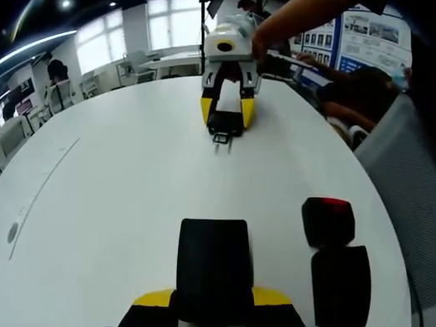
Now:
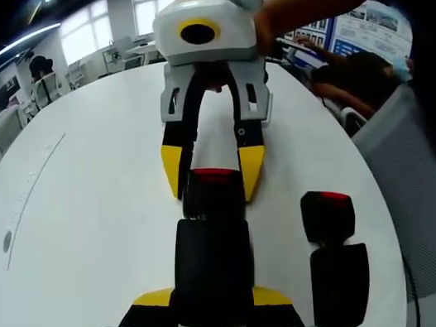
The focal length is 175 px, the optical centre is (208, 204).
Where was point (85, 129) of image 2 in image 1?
[98, 136]
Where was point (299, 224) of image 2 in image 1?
[300, 229]
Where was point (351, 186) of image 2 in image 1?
[351, 194]
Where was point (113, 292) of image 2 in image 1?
[115, 287]
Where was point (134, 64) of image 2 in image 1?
[147, 79]
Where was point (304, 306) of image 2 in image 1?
[304, 308]
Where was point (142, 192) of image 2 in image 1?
[151, 195]
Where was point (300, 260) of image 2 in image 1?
[301, 263]
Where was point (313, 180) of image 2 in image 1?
[314, 189]
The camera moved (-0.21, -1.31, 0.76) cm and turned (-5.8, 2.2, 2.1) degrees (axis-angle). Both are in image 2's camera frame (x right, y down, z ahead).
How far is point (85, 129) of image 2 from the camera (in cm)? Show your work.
Match in image 1: (98, 136)
Lens distortion: too large to triangulate
Depth ≈ 24.7 cm
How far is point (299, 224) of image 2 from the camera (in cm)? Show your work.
Match in image 1: (300, 229)
Lens distortion: too large to triangulate
Depth ≈ 14.6 cm
